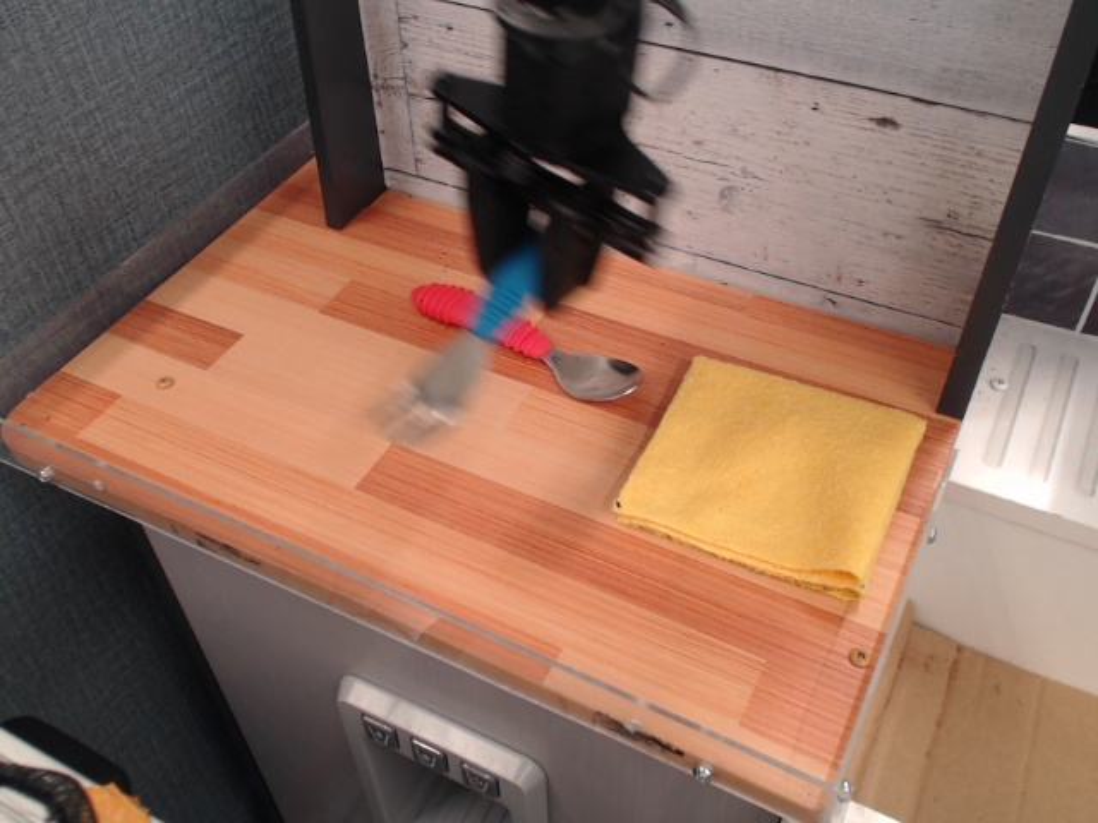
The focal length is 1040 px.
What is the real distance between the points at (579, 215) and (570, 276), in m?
0.03
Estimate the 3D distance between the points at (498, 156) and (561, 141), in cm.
3.8
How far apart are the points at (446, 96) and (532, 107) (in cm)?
4.4
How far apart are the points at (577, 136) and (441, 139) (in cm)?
6.3
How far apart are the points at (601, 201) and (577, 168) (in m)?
0.02
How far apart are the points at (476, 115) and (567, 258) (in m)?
0.06
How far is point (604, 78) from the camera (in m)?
0.35
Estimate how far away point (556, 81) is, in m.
0.34
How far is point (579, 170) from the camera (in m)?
0.36
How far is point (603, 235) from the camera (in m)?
0.37
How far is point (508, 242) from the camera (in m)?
0.41
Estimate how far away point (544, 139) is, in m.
0.35
